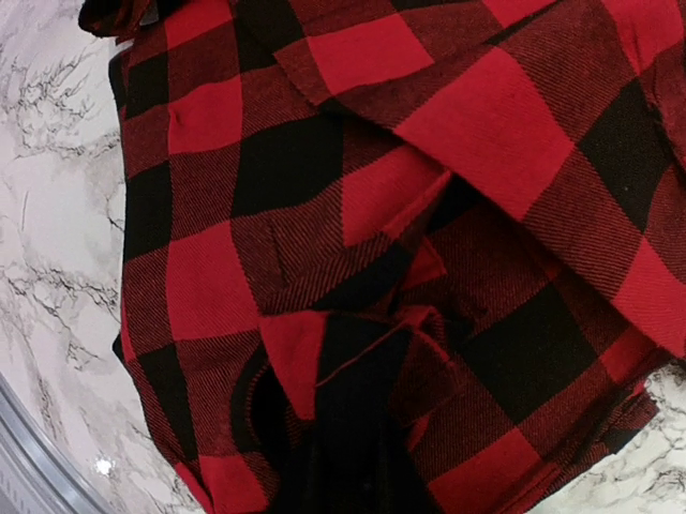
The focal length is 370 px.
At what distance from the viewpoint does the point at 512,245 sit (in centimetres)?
11.6

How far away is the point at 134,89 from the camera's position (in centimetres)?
15.6

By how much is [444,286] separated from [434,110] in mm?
56

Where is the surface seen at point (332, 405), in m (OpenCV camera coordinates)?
(0.000, 0.035, 0.081)

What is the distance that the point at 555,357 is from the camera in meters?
0.105

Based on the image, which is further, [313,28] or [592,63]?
[313,28]

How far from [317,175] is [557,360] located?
10.3cm

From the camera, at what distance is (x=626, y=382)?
0.098 meters

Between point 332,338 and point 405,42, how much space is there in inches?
4.35

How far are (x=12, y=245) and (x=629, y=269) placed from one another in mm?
330

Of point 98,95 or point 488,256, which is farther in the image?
point 98,95

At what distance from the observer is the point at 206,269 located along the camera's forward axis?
0.396 ft

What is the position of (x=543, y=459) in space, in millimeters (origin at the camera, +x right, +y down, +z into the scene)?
(73, 72, 100)

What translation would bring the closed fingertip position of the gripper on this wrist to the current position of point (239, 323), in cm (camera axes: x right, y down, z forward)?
(-3.1, -3.0, 1.9)

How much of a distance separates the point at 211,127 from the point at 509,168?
11.2cm

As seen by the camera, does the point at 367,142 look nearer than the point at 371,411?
No

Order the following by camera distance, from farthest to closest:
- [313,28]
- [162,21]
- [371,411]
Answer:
1. [162,21]
2. [313,28]
3. [371,411]

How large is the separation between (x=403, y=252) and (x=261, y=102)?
83 mm

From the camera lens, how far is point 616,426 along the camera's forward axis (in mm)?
97

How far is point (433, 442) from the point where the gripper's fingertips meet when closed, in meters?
0.036

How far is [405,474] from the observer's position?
0.068 m

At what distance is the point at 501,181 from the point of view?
0.304 feet

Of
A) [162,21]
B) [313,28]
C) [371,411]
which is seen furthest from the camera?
[162,21]

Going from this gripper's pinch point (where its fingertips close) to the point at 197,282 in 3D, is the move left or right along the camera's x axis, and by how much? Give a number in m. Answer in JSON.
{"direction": "left", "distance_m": 0.048}

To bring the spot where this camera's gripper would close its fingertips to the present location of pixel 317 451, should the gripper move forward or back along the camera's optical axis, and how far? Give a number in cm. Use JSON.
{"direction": "back", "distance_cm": 1.7}

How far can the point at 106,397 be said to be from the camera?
15.6cm

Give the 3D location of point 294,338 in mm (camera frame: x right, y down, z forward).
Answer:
(-10, 21, 89)
